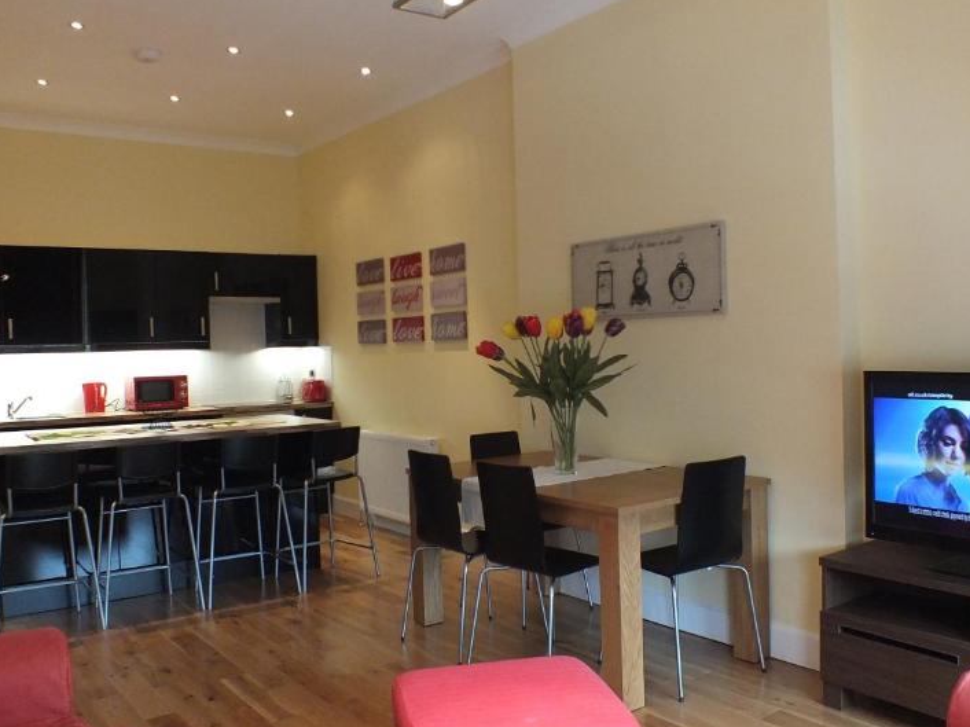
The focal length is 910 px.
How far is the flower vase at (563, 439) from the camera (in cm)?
402.3
